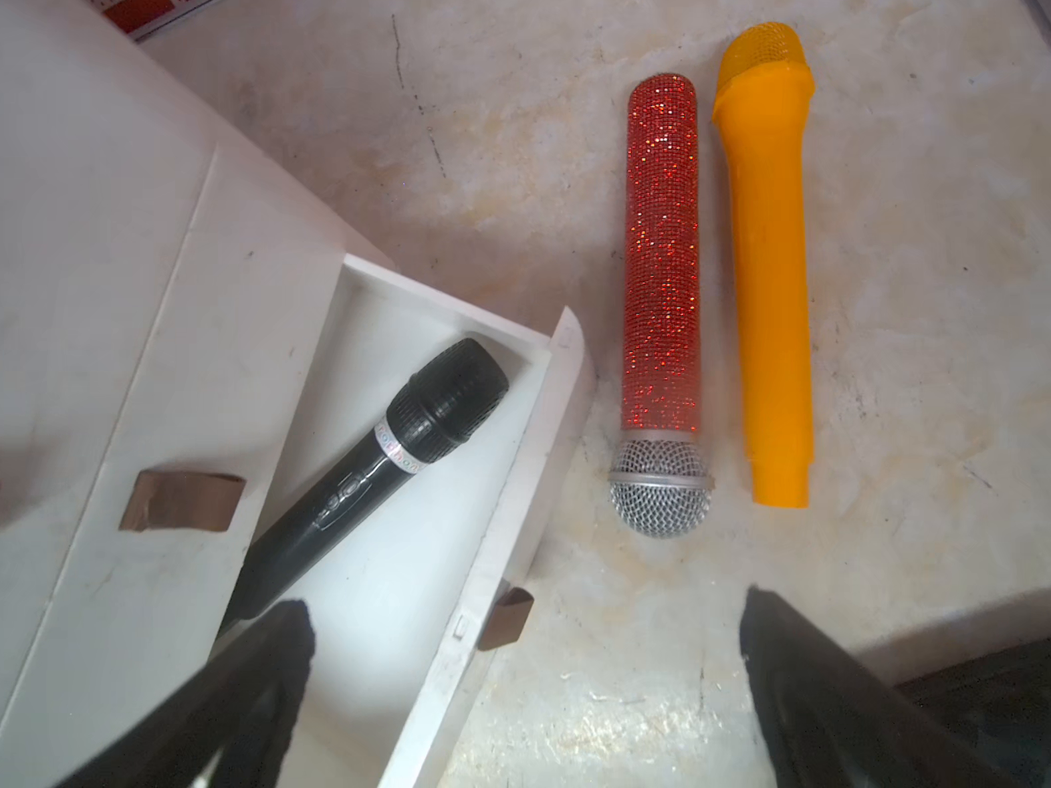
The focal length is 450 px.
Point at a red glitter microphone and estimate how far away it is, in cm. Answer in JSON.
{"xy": [662, 482], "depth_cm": 20.7}
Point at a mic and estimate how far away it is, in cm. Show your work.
Position in the image: (765, 76)
Edge pixels: (762, 503), (763, 24)
Span in the image = sqrt((763 - 762)^2 + (503 - 24)^2) = 479 px
Physical span ≈ 23.7 cm
Distance = focal length * physical span / span in the image = 450 * 23.7 / 479 = 22.3 cm
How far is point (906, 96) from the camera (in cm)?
26.2
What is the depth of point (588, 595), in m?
0.25
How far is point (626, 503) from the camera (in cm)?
21.8
